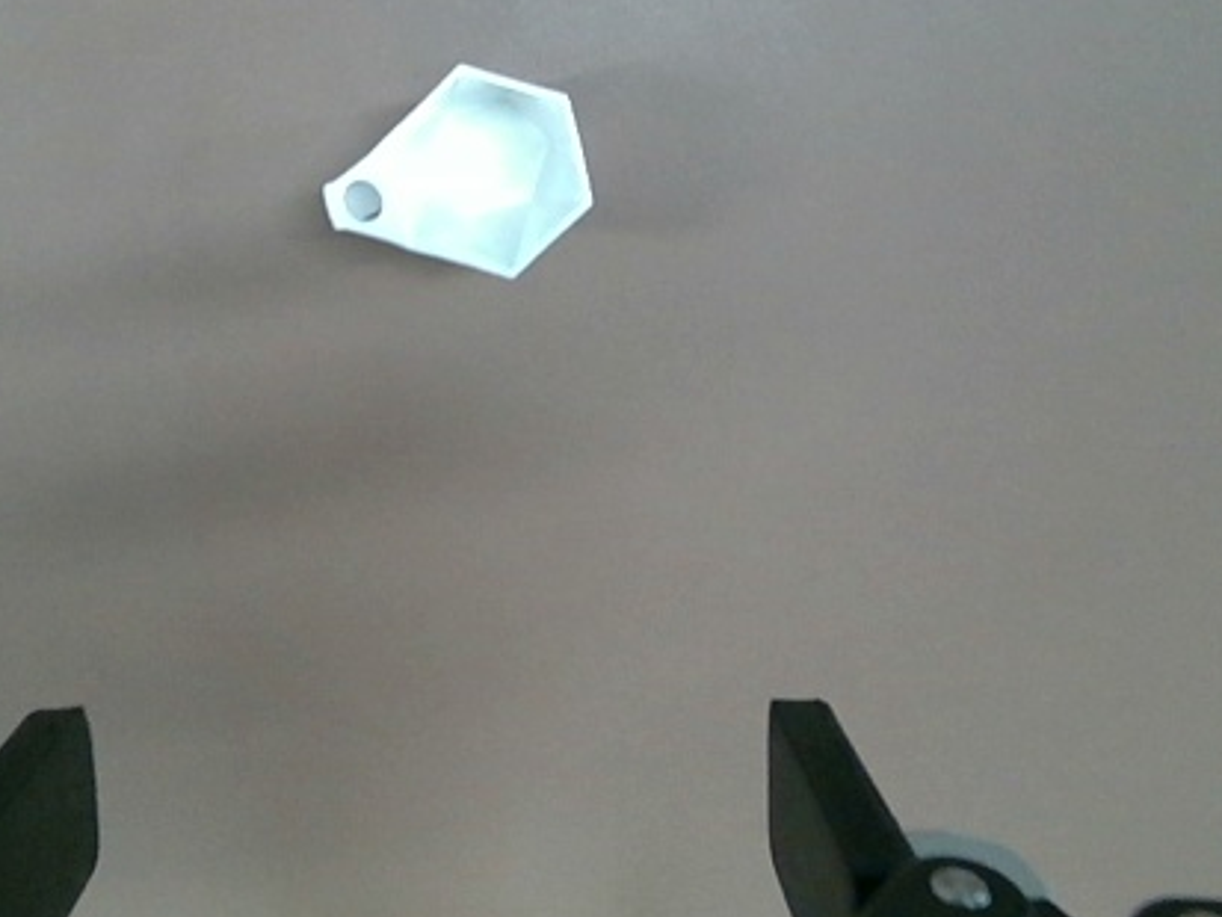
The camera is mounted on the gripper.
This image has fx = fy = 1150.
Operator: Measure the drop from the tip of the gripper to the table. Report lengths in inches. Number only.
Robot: 16.2
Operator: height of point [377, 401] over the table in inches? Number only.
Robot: 0.0
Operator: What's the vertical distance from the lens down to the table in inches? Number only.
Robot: 22.0
